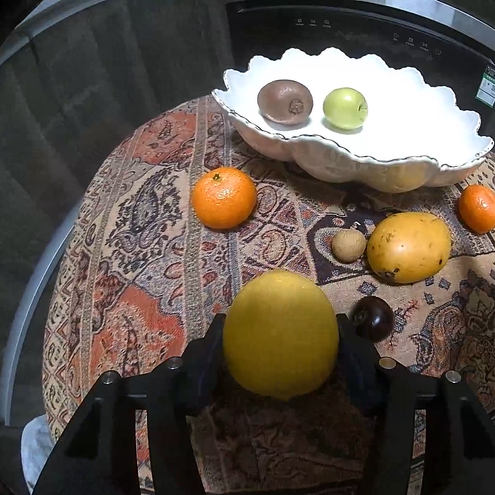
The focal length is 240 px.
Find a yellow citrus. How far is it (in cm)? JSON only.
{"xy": [281, 332], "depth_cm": 8.8}
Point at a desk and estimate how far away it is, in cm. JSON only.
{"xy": [138, 213], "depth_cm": 18.8}
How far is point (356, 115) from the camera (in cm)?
19.7
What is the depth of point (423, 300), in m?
0.141
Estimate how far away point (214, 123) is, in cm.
25.3
